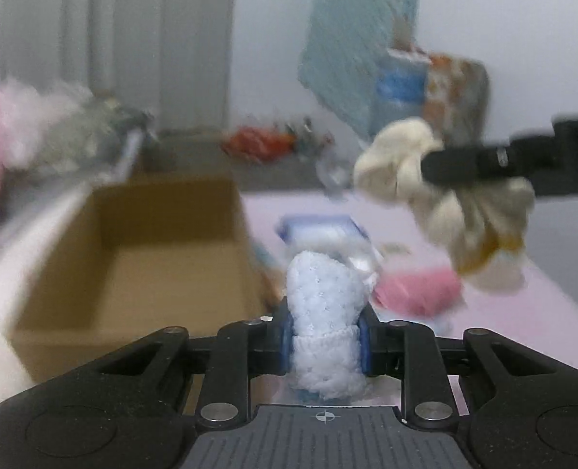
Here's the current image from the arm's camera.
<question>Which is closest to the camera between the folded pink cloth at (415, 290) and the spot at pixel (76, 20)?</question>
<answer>the folded pink cloth at (415, 290)</answer>
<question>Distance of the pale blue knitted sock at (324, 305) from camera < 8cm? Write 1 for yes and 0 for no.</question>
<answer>0</answer>
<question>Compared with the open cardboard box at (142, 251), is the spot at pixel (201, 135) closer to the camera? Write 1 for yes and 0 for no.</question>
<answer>0</answer>
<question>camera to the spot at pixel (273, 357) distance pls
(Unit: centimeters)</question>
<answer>9.8cm</answer>
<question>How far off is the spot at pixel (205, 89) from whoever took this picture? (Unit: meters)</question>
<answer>2.664m</answer>
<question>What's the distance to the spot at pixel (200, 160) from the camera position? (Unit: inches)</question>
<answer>86.7in</answer>
